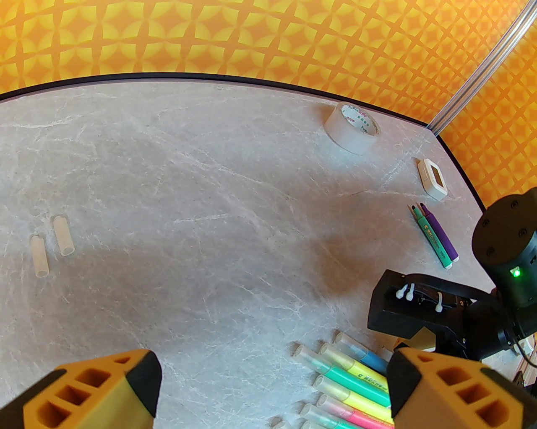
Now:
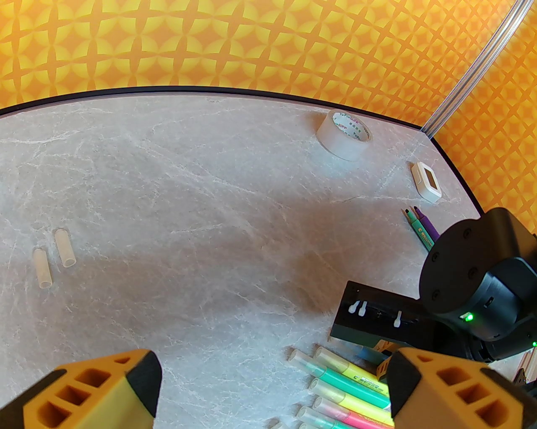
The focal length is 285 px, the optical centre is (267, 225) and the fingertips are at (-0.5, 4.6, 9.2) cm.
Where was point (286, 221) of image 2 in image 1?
[293, 213]
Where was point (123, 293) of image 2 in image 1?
[123, 284]
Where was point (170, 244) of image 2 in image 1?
[174, 233]
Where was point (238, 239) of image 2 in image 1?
[244, 230]
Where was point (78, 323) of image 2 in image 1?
[75, 314]
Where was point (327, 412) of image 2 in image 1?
[331, 409]
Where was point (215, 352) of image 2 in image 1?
[218, 347]
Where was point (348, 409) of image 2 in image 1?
[352, 407]
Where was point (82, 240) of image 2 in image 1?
[81, 227]
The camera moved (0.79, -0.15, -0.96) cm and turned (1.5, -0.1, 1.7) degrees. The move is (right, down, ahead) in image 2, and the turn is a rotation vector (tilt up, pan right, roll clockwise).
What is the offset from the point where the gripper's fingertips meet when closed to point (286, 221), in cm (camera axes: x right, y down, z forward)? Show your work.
Same point in image 1: (293, 213)
Lens distortion: small
Without the rotation = (293, 213) rotated by (-1.5, 0.1, -1.7) degrees = (293, 220)
Shift in x = 293 - 286 = 7 px, too small to triangulate
Depth ~ 33.9 cm
Right of the camera = (x - centre x) * depth / focal length = (286 - 267) * 33.9 / 285 = 2.3 cm
Down from the camera = (y - centre y) * depth / focal length = (221 - 225) * 33.9 / 285 = -0.5 cm
From the fingertips = (right, down, depth) - fingertips = (2.3, -0.5, 33.9) - (-0.5, 4.6, 9.2) = (2.8, -5.1, 24.7) cm
Between the fingers? no
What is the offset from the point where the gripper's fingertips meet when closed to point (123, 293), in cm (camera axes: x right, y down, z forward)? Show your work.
Same point in image 1: (123, 284)
Lens distortion: small
Without the rotation = (123, 284) rotated by (-1.5, 0.1, -1.7) degrees = (125, 296)
Shift in y = 296 - 293 = 3 px, too small to triangulate
Depth ~ 22.8 cm
Right of the camera ~ -13.2 cm
Down from the camera ~ 6.2 cm
From the fingertips = (right, down, depth) - fingertips = (-13.2, 6.2, 22.8) - (-0.5, 4.6, 9.2) = (-12.7, 1.6, 13.6) cm
Between the fingers? no
